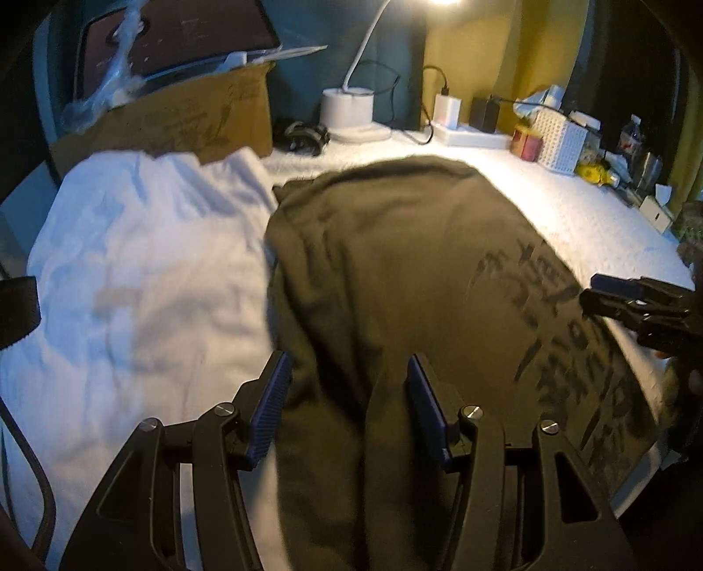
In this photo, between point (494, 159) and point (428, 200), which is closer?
point (428, 200)

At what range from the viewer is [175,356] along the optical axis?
0.12 metres

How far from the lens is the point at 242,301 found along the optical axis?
0.492 feet

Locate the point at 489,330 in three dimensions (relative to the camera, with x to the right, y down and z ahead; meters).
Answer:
(0.080, 0.022, 0.138)

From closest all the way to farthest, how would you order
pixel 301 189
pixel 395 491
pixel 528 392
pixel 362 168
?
pixel 395 491
pixel 528 392
pixel 301 189
pixel 362 168

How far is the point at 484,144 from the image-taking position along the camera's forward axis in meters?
0.40

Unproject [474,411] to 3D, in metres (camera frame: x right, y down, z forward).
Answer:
(0.040, 0.039, 0.074)

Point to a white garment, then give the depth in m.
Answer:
(145, 264), 0.141 m

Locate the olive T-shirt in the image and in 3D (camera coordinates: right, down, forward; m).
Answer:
(396, 281), at (0.027, -0.006, 0.154)

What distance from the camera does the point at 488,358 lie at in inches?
4.98

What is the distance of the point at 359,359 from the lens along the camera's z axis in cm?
12.7

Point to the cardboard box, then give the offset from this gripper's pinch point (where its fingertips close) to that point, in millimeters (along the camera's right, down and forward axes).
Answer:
(185, 119), offset (-176, -220, 76)

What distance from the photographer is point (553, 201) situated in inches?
11.72

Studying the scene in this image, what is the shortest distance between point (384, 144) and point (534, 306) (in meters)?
0.32

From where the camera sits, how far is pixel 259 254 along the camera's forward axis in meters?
0.17

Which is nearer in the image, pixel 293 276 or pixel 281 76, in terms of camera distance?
pixel 293 276

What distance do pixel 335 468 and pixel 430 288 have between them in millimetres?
109

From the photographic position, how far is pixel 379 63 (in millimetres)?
322

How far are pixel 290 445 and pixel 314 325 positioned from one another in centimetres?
6.1

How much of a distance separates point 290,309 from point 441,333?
81 millimetres
